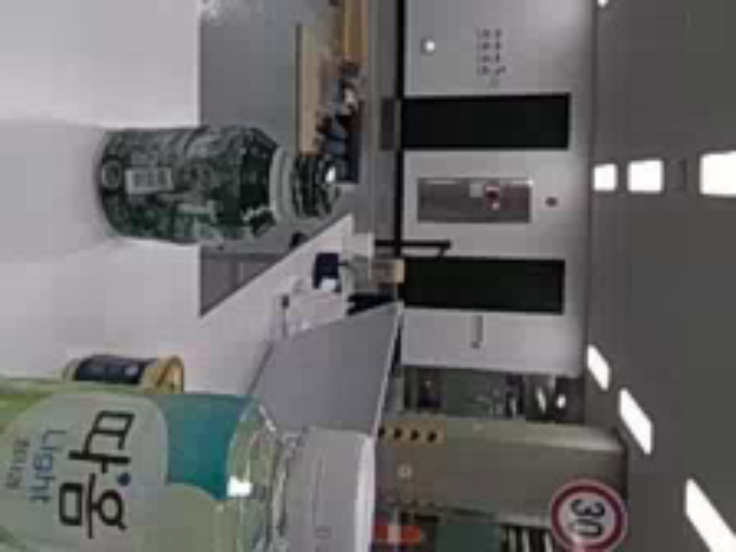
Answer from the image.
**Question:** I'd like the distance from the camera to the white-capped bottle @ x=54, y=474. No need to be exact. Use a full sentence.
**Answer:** The range from the camera to the white-capped bottle @ x=54, y=474 is 0.2 m.

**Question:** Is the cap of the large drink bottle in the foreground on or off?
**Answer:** On

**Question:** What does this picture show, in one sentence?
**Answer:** It shows a sideways view of an indoor workspace with bottles on a white table and a light-coloured wall in the background.

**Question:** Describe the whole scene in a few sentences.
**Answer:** The photo is turned sideways and shows an indoor room with a white table, on which stand a dark green patterned bottle and a large bottle with Korean writing on its label. Behind them are a grey panel, assorted items and a pale wall with dark vertical panels. Bright ceiling lights and a round red-and-white sign reading 30 are also visible.

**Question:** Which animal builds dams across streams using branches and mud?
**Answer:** The beaver builds dams from branches and mud.

